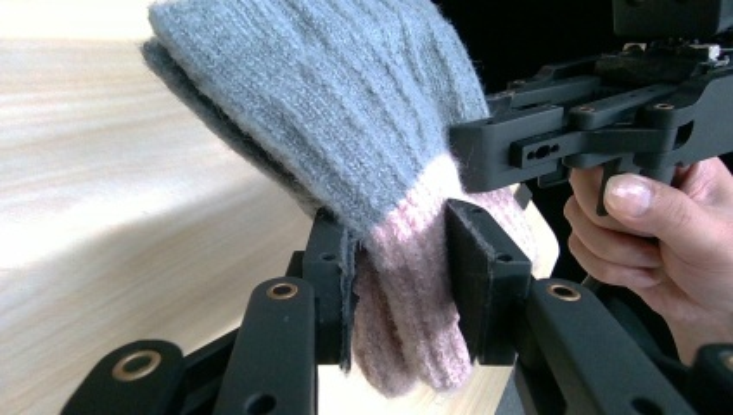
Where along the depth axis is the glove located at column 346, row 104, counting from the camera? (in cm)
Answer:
Somewhere near 8.9 cm.
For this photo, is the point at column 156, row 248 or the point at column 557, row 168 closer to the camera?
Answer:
Looks like the point at column 557, row 168.
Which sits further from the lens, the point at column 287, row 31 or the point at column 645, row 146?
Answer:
The point at column 645, row 146, I'd say.
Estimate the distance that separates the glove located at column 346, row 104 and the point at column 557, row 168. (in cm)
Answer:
Around 9.1 cm, point to point.
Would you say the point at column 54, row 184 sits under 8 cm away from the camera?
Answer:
Nope
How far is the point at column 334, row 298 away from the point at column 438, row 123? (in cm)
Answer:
They're about 6.5 cm apart.
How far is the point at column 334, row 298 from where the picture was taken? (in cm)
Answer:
7.5 cm or so.
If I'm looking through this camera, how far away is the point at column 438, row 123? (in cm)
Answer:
The camera is 11.3 cm from the point at column 438, row 123.
